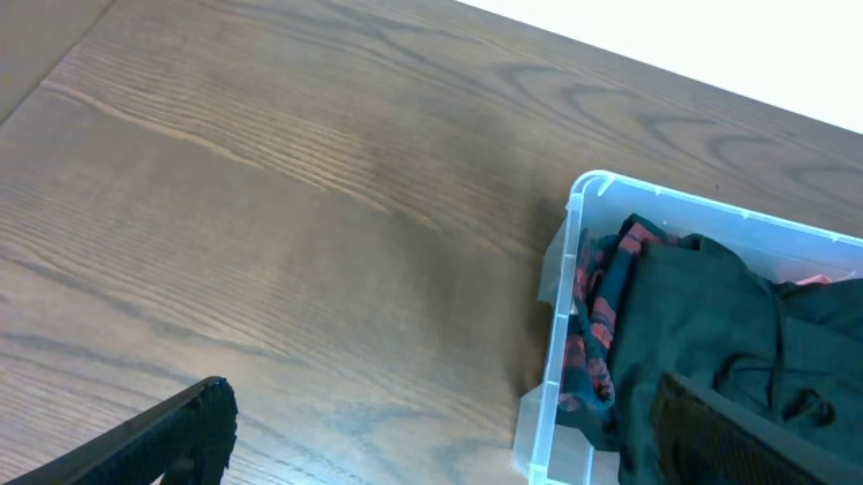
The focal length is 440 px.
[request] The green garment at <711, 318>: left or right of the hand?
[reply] Right
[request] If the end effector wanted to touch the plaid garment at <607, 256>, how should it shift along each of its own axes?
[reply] Right by 145 mm, down by 99 mm and forward by 253 mm
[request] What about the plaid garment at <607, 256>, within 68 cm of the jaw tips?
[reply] Yes
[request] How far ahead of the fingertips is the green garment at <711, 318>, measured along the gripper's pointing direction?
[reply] About 195 mm
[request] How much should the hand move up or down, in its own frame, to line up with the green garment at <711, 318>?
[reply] Down by 120 mm
